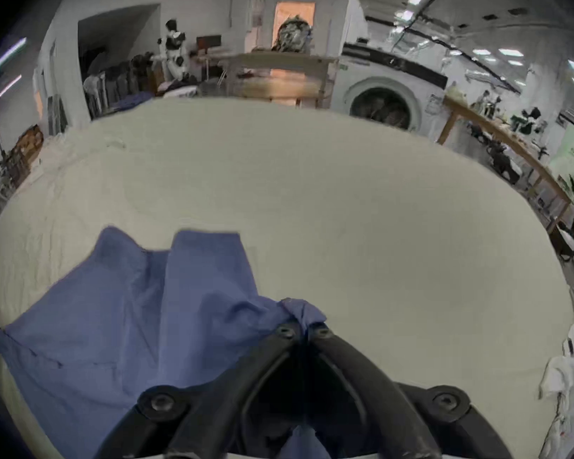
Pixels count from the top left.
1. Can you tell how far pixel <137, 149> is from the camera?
approx. 35.7cm
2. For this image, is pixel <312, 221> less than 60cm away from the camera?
yes
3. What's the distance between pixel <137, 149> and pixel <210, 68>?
approx. 527.1cm
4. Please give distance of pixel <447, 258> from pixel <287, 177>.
approx. 26.1cm
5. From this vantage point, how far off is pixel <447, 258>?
approx. 21.1cm
